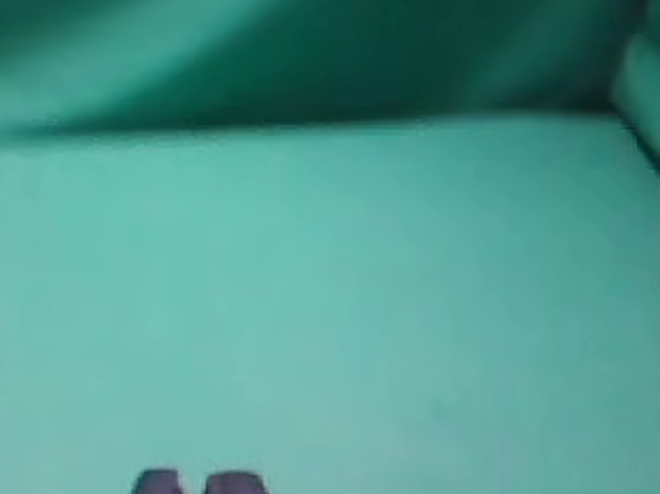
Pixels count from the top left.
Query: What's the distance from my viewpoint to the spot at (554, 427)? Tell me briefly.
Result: I'd say 444 millimeters.
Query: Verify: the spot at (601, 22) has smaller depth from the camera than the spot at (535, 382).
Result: no
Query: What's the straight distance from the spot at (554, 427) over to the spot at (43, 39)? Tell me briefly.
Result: Straight line: 329 millimeters.
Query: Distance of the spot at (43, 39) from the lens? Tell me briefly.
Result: Its depth is about 555 millimeters.
